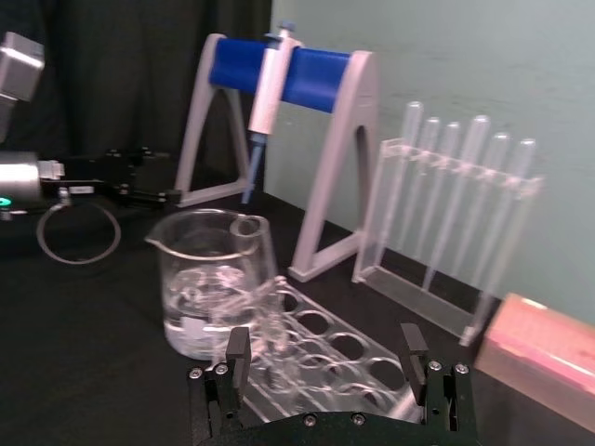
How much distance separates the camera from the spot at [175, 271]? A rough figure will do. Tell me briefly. Depth: 12 in.
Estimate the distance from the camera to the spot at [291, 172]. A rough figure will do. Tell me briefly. Around 42 in.
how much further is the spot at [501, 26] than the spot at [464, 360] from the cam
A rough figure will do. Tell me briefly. My estimate is 10 in.
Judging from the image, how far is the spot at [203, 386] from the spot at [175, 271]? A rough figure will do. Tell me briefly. Around 7 in.
